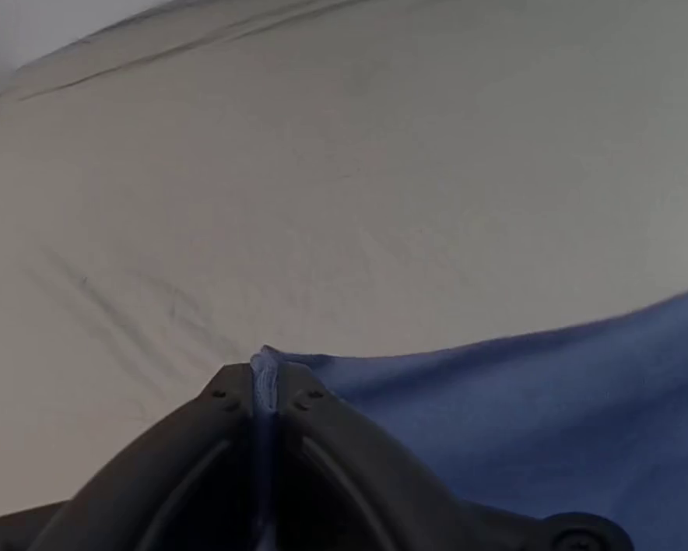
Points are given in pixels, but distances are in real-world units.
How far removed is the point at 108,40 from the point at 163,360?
0.89 meters

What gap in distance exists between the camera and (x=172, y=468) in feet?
0.24

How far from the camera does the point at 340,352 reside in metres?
0.28

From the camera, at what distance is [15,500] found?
21.6cm

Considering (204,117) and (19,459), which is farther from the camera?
(204,117)

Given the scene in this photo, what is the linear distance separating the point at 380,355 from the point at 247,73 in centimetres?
45.8

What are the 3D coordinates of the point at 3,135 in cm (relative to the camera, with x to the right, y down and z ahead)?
(-58.5, -21.9, 57.9)

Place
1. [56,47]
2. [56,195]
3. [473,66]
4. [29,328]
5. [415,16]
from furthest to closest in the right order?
1. [56,47]
2. [415,16]
3. [473,66]
4. [56,195]
5. [29,328]

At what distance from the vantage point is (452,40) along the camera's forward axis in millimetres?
534

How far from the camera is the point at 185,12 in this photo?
82.0 centimetres

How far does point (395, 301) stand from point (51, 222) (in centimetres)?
36.3

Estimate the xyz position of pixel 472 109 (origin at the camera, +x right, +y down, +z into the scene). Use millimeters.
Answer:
(136, -163, 422)

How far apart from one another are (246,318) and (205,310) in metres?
0.03

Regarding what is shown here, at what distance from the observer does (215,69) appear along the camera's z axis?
58.0 centimetres

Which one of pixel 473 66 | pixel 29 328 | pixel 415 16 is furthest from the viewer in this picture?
pixel 415 16

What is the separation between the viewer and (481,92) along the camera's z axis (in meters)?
0.44

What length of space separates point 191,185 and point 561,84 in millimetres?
416

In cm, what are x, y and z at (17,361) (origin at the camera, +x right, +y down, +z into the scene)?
(-25.2, 8.3, 28.7)

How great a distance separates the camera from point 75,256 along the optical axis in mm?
360

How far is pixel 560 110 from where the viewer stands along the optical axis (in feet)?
1.32

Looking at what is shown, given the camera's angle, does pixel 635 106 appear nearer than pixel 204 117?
Yes

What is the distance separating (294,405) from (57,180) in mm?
506

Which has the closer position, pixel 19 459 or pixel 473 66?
pixel 19 459
